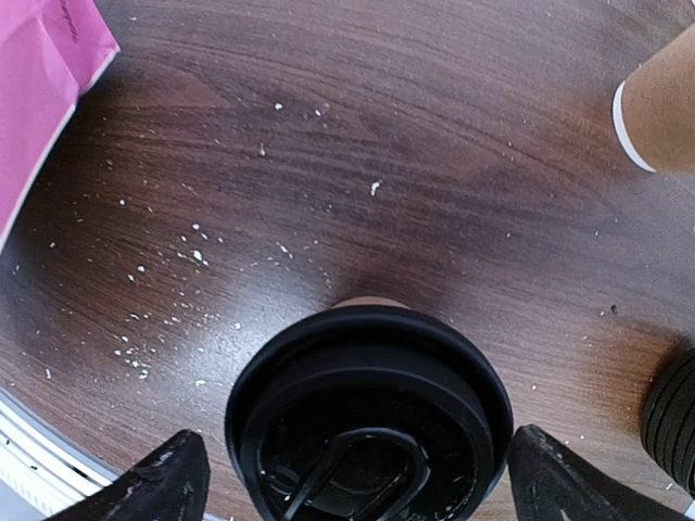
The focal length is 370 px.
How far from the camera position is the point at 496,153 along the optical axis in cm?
17.8

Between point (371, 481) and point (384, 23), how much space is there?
8.19 inches

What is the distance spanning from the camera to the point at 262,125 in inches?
7.18

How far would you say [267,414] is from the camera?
0.277ft

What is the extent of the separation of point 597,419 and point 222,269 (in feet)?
0.828

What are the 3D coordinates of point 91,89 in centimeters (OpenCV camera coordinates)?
(-17.2, -11.1, 18.4)

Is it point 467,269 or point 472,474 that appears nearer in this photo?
point 472,474

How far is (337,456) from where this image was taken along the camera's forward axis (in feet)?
0.277

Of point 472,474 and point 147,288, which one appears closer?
point 472,474

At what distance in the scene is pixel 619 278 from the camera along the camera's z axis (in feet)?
0.592

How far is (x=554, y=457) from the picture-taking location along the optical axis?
0.229 feet

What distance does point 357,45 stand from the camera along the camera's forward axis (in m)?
0.176

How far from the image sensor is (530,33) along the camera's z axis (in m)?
0.170

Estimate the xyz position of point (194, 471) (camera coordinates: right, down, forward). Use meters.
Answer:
(-0.044, 0.060, 0.085)

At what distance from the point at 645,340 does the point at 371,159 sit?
0.208 metres

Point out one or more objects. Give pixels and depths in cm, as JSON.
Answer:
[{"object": "black lid", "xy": [369, 418], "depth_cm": 8.5}]

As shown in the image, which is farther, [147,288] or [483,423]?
[147,288]

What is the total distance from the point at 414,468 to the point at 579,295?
0.153 metres
